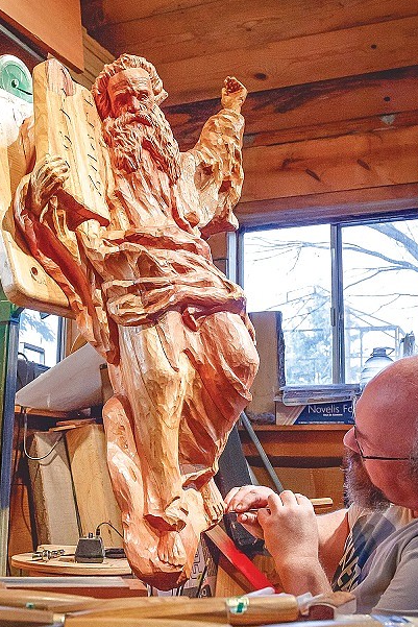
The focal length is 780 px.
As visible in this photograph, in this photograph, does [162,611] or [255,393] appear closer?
[162,611]

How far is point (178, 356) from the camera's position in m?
1.16

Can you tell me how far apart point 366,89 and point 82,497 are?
5.67 feet

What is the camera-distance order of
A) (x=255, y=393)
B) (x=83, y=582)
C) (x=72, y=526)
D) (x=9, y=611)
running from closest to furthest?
1. (x=9, y=611)
2. (x=83, y=582)
3. (x=72, y=526)
4. (x=255, y=393)

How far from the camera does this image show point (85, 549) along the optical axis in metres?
1.68

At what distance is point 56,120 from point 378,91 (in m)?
1.85

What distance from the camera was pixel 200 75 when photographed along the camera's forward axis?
2.85m

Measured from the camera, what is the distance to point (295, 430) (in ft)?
9.02

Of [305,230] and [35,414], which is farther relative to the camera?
[305,230]

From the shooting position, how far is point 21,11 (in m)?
2.02

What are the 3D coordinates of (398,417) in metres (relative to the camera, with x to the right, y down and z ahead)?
(0.26, 0.14, 1.06)

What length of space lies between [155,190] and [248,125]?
177cm

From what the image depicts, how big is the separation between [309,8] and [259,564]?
1845 mm

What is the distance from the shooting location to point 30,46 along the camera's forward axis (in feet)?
6.96

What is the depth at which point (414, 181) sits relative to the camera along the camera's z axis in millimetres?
2783

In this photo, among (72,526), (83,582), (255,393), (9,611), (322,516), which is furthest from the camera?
(255,393)

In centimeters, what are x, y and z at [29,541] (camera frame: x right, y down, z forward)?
(-55, 70, 239)

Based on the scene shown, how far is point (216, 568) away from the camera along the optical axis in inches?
94.9

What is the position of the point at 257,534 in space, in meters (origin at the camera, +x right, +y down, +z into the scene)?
(0.08, 0.37, 1.29)

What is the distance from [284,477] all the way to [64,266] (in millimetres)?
1784

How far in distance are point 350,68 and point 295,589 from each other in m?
2.10

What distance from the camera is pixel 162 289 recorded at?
1156 mm

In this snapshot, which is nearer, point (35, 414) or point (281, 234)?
point (35, 414)
